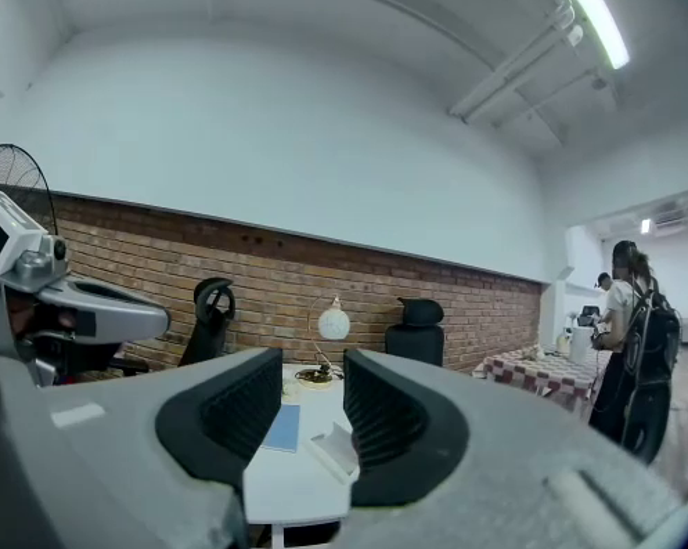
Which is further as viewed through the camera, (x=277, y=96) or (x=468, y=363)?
(x=468, y=363)

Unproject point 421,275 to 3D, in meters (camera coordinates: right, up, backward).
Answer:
(0.523, -0.016, -1.397)

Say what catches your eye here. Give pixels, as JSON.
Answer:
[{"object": "case", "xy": [337, 450]}, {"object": "table", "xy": [288, 484]}]

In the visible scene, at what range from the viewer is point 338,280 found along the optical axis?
1178 mm

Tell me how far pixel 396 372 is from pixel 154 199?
1.156 meters

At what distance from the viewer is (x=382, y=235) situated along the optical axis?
113.8 cm

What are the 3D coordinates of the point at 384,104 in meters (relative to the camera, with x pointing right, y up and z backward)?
(0.324, 1.190, -1.197)

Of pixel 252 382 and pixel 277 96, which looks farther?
pixel 277 96

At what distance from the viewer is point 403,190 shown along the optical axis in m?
1.209

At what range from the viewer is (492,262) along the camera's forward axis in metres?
1.518

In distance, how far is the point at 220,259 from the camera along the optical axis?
944 millimetres

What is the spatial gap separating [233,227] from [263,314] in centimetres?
48.3

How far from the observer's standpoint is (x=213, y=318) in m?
0.639

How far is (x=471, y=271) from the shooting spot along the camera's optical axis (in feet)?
5.231

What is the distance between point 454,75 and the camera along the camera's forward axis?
1308 mm

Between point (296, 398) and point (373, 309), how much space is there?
0.688m

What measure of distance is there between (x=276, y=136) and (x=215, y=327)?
0.974m

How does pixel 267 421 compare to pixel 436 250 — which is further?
pixel 436 250
